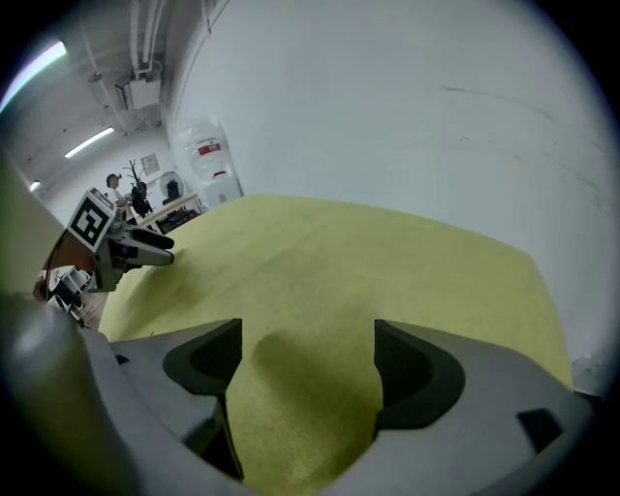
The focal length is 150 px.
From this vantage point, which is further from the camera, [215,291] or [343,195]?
[343,195]

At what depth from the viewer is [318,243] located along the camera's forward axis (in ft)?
0.714

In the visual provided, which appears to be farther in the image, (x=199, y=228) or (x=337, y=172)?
(x=337, y=172)

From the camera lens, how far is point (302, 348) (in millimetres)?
105

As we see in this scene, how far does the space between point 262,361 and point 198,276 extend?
0.558 feet

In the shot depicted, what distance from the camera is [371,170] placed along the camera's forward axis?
42.2 cm

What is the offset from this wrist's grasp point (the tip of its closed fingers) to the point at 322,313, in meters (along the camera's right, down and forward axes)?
(0.019, 0.007, 0.022)

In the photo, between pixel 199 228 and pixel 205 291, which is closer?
pixel 205 291

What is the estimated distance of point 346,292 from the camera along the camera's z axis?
144 millimetres

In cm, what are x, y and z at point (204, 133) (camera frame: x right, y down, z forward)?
(-75.6, -84.1, 75.8)

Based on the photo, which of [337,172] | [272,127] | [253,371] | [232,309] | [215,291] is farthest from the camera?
[272,127]

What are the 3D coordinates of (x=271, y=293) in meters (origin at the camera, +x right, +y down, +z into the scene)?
(-0.042, 0.049, 0.156)

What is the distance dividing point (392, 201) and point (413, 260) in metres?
0.348

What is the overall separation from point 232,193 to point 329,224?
1105mm

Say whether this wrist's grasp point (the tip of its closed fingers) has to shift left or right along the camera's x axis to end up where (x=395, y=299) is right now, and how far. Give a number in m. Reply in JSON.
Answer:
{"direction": "right", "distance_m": 0.091}

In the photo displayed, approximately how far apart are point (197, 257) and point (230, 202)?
37.3cm

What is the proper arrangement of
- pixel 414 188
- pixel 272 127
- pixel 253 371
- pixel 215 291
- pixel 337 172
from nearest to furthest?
pixel 253 371
pixel 215 291
pixel 414 188
pixel 337 172
pixel 272 127

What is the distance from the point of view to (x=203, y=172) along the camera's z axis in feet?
2.956

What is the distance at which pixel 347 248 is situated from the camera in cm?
19.9

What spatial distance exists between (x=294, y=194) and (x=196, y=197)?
1558mm

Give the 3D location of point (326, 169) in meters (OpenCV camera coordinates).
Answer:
(0.070, -0.313, 0.529)

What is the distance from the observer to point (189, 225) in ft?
1.354

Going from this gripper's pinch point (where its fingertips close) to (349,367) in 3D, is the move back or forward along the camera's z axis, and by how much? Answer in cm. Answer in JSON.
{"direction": "back", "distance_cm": 1.9}

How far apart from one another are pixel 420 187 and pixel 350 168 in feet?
0.792

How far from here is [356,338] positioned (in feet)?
0.345

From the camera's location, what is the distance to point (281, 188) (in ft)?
2.521

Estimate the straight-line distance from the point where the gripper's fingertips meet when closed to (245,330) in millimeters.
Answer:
61
